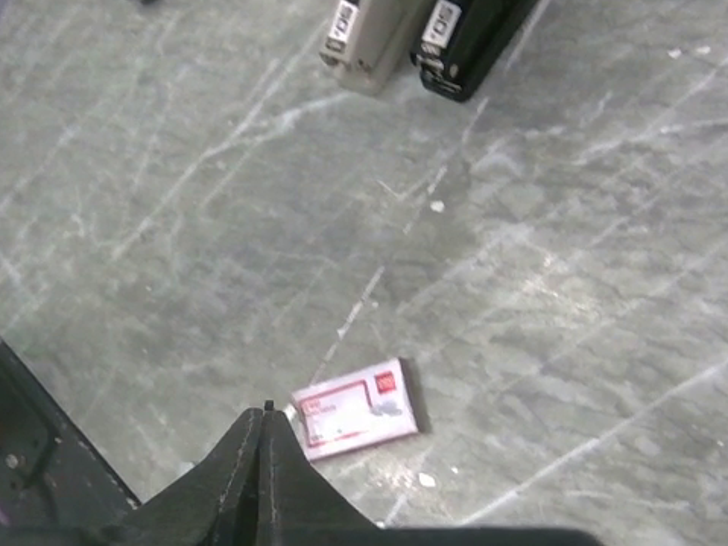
Q: Does reaching the black stapler @ x=474, y=20 mean moving the hand left or right?
A: Right.
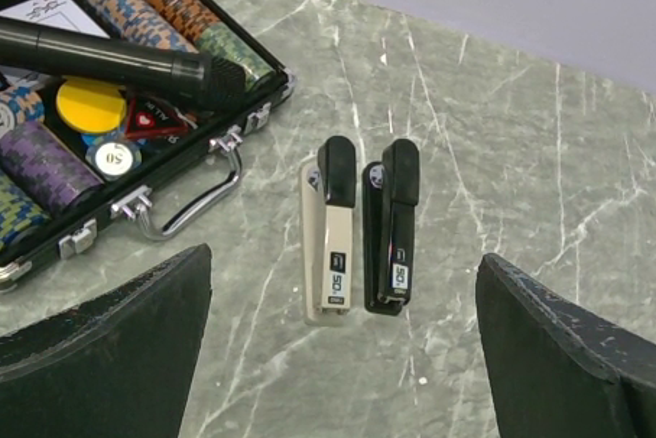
Q: Does reaching the stapler @ x=390, y=179 mean moving the hand left or right?
A: Right.
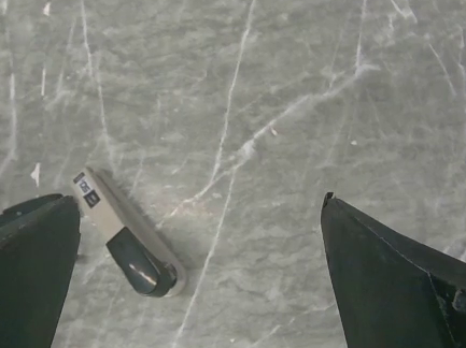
Q: Does reaching the stapler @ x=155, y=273 mean moving the hand left or right?
A: Left.
